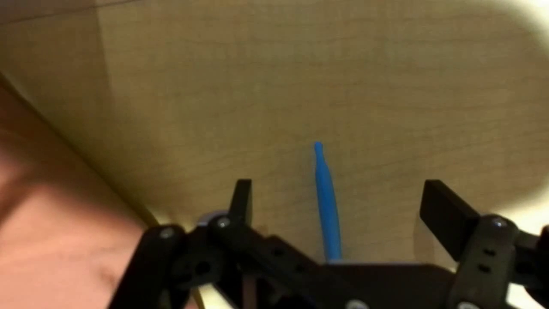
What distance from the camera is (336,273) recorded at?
0.278ft

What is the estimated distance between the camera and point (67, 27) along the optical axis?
0.172m

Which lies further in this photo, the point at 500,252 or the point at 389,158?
the point at 389,158

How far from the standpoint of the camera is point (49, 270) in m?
0.178

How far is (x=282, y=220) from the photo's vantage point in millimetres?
187

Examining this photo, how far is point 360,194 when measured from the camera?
0.180 metres

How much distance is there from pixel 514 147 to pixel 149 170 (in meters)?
0.204

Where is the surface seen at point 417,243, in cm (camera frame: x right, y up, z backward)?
(8.2, -5.2, -18.5)

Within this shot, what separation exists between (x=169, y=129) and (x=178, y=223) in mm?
58

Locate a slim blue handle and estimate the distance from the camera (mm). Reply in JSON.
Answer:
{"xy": [328, 205], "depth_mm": 181}

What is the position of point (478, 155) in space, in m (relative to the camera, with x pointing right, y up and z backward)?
(0.110, 0.000, -0.171)

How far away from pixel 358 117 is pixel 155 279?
0.417 feet

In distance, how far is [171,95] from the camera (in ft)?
0.577

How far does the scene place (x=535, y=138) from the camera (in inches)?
6.60

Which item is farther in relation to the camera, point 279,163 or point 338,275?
point 279,163

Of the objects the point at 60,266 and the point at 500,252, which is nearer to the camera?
the point at 500,252

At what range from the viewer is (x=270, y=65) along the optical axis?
0.552ft

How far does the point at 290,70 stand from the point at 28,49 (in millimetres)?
147
